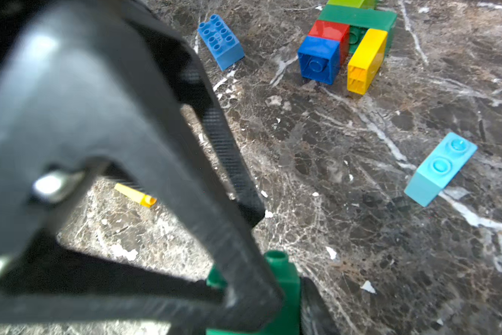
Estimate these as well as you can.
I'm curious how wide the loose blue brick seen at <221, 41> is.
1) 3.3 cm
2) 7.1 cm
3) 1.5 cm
1
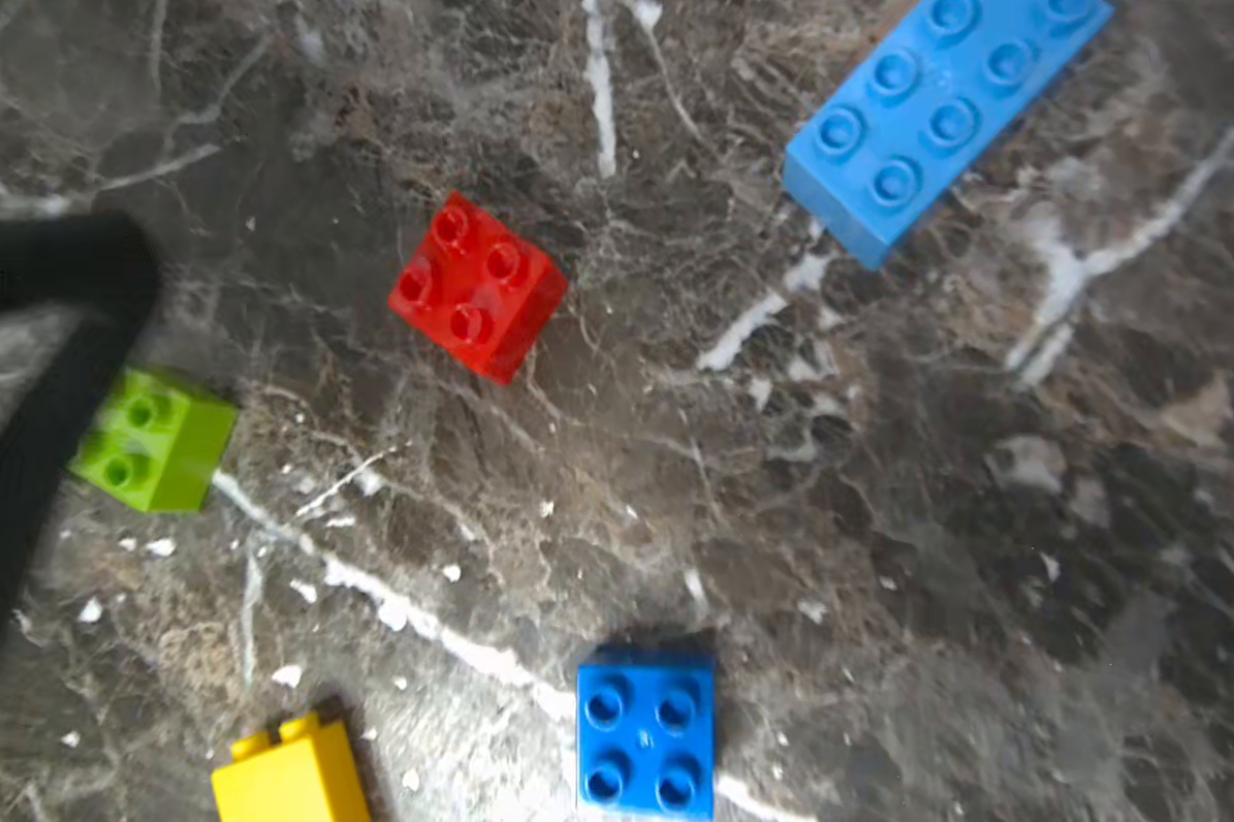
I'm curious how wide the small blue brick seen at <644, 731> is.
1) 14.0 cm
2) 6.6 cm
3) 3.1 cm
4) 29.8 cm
3
